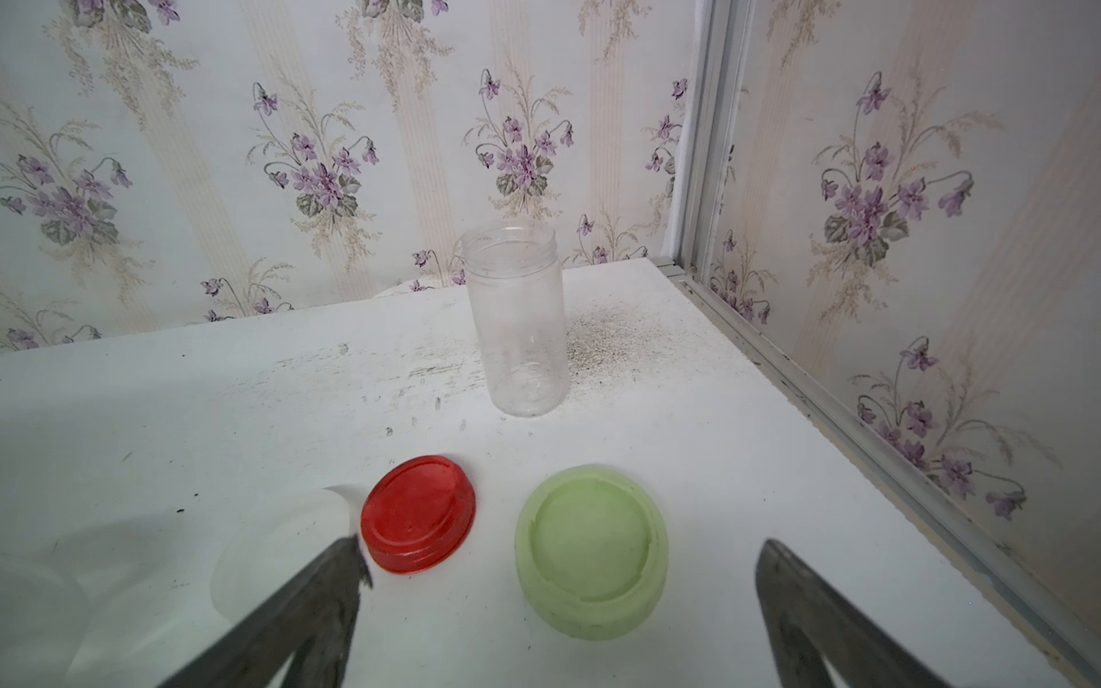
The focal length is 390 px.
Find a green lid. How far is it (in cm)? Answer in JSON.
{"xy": [590, 528], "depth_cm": 21.2}
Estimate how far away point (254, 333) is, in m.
0.403
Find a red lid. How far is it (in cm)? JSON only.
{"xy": [418, 509], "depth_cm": 21.9}
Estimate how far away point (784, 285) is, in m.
0.412
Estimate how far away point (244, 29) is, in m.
0.362
